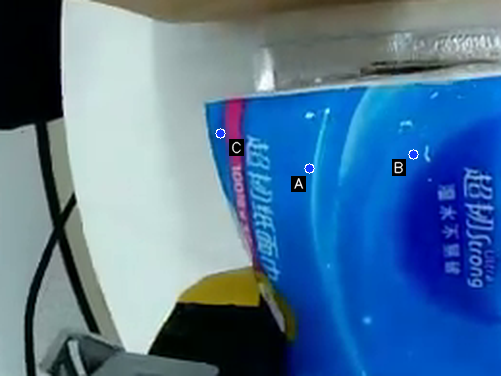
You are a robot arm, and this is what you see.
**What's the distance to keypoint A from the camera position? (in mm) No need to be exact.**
76

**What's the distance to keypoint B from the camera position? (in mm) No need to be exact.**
64

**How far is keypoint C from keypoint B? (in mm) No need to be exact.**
42

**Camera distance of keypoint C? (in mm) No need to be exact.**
88

